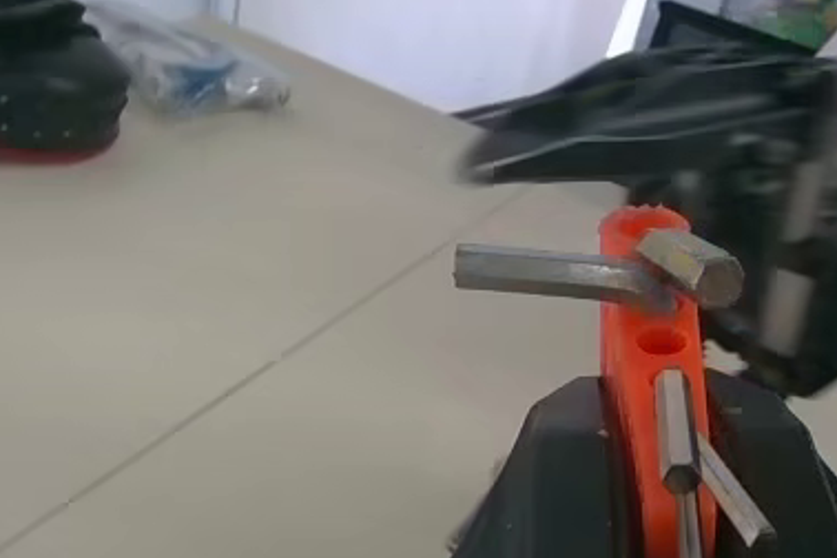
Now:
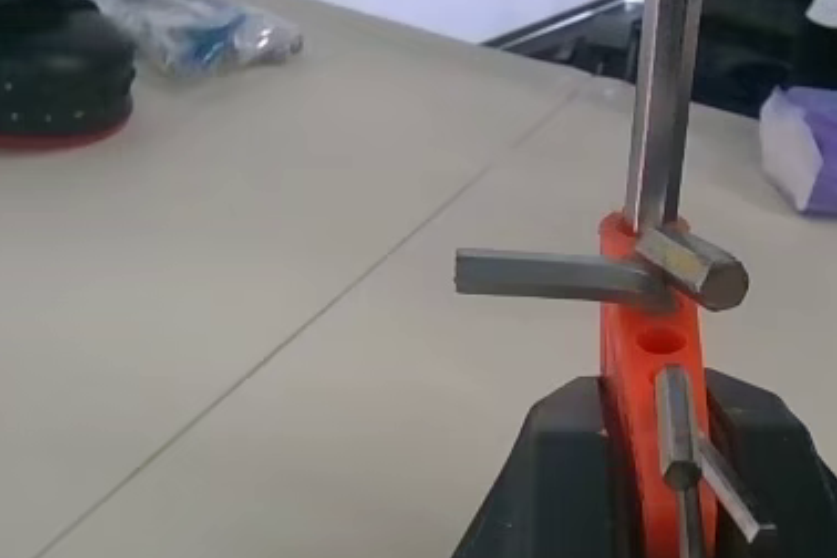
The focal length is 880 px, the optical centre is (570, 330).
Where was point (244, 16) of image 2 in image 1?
[237, 61]
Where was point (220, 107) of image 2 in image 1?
[204, 145]
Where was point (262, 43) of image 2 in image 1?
[252, 89]
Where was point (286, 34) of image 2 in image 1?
[276, 83]
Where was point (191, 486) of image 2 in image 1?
[145, 507]
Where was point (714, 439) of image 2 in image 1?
on the gripper
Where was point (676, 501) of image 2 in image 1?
on the gripper
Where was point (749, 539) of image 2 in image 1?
on the gripper
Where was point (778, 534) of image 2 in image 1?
on the gripper
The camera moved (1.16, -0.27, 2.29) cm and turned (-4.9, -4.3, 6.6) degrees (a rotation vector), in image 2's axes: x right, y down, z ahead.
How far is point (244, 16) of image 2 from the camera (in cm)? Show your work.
In image 1: (237, 61)
Lens distortion: small
With the camera's turn undone = (237, 61) rotated by (4.9, 4.3, -6.6) degrees = (270, 22)
Shift in x = 270 - 244 = 26 px
Pixels from centre = 270 - 570 = -300 px
Depth = (focal length * move right - pixels from centre * move ahead) / shift = (880 * 1.16 - (-300) * 2.29) / 26 = (1020.8 - (-687)) / 26 = 1707.8 / 26 = 65.7 cm
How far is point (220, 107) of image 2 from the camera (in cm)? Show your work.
In image 1: (204, 145)
Lens distortion: small
With the camera's turn undone = (204, 145) rotated by (4.9, 4.3, -6.6) degrees = (250, 111)
Shift in x = 250 - 220 = 30 px
Pixels from centre = 250 - 570 = -320 px
Depth = (focal length * move right - pixels from centre * move ahead) / shift = (880 * 1.16 - (-320) * 2.29) / 30 = (1020.8 - (-732.8)) / 30 = 1753.6 / 30 = 58.5 cm
